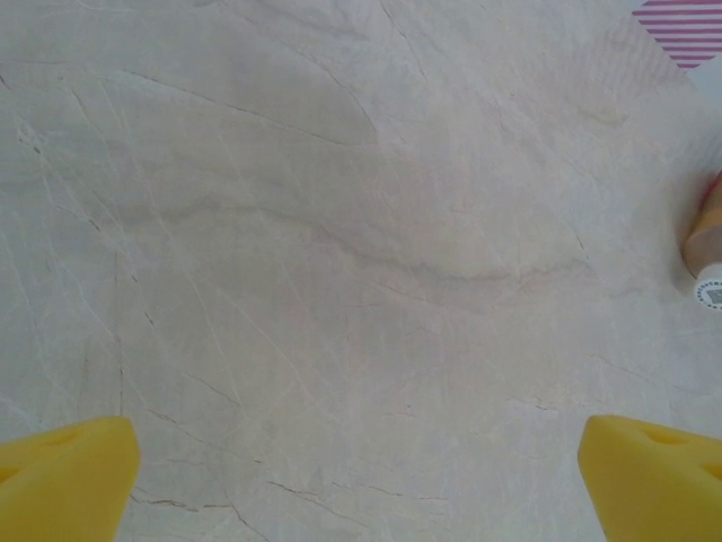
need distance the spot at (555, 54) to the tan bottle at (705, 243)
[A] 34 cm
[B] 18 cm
B
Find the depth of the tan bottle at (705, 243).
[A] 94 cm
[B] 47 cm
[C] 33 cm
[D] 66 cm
C
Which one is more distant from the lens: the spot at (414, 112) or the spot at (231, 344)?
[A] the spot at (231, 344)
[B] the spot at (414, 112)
B
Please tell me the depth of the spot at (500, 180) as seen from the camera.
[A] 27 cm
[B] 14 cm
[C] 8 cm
A
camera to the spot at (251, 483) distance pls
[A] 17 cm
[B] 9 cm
A
